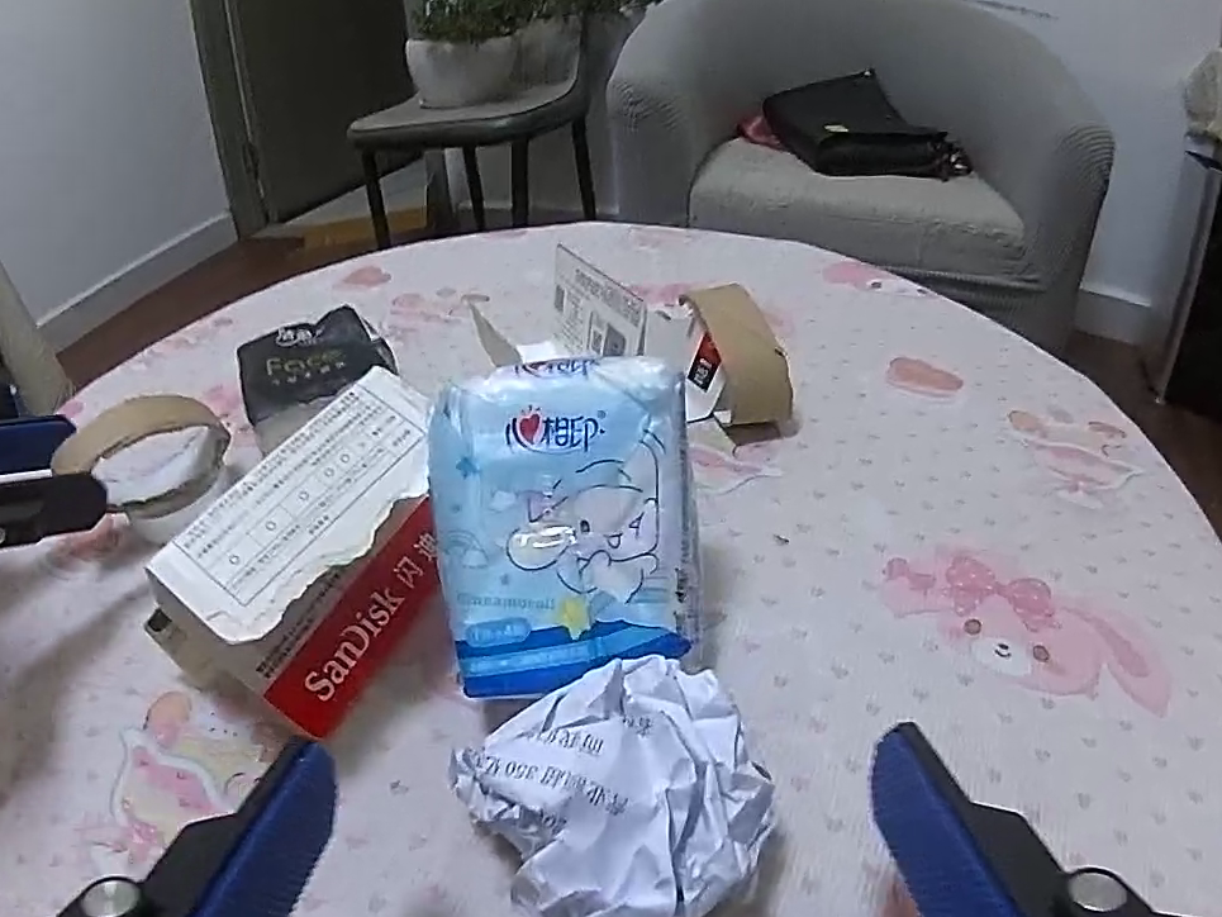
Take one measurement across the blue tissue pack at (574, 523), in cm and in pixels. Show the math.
Actual size ≈ 5.7 cm
Endpoints: (437, 540), (695, 510)
Apparent size = √((695 - 437)² + (540 - 510)²) = 260 px
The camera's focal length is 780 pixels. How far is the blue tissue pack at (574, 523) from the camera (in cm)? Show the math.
Distance = focal length × actual size / apparent size = 780 × 5.7 / 260 = 17.1 cm
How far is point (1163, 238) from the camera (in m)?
1.23
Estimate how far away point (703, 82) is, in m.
1.05
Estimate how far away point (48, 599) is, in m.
0.21
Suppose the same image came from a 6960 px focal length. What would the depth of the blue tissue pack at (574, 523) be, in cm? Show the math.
Distance = focal length × actual size / apparent size = 6960 × 5.7 / 260 = 152.6 cm
